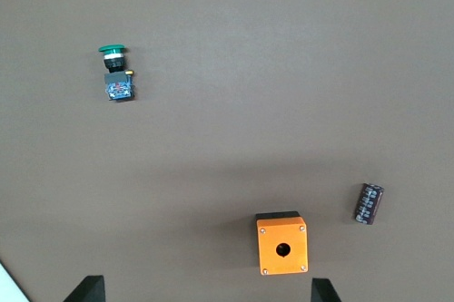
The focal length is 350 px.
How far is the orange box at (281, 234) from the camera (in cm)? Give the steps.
Actual size ≈ 9.4 cm
Edge pixels: (280, 212), (284, 273)
Size in the image = sqrt((284 - 280)^2 + (273 - 212)^2) = 61 px
Depth = focal length * actual size / size in the image = 350 * 9.4 / 61 = 53.9 cm
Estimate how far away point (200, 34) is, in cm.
53.2
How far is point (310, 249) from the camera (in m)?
0.593
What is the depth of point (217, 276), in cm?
60.0
